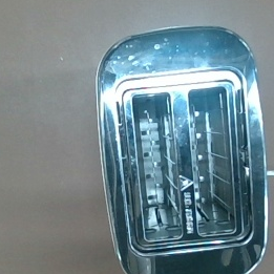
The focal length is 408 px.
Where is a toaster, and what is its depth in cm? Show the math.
Position in the image: (179, 162)
Edges: (103, 171), (265, 153)
Apparent size = √((265 − 103)² + (171 − 153)²) = 163 px
True size ≈ 15.5 cm
Distance from the camera = focal length × true size ÷ apparent size = 408 × 15.5 ÷ 163 = 38.8 cm
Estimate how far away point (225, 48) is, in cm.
36.9
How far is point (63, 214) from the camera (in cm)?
57.0
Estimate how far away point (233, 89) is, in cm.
37.7
